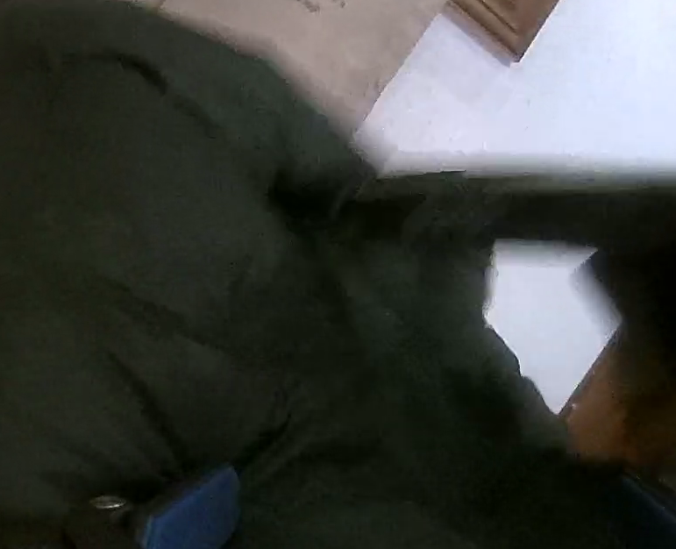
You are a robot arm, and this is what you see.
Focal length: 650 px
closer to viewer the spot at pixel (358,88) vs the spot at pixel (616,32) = The spot at pixel (358,88)
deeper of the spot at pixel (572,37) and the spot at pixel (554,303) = The spot at pixel (554,303)
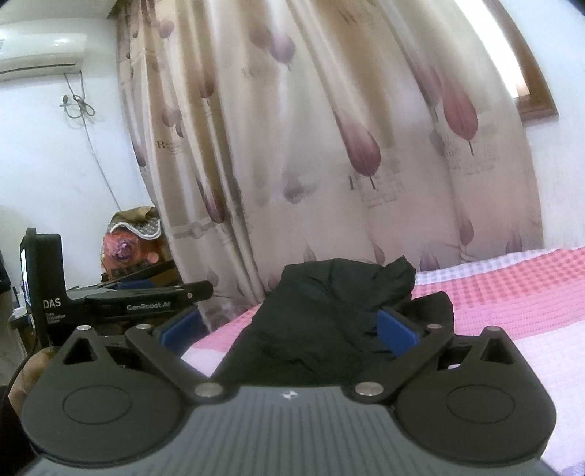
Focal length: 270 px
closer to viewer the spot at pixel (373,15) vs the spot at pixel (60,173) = The spot at pixel (373,15)
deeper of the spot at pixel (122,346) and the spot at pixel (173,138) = The spot at pixel (173,138)
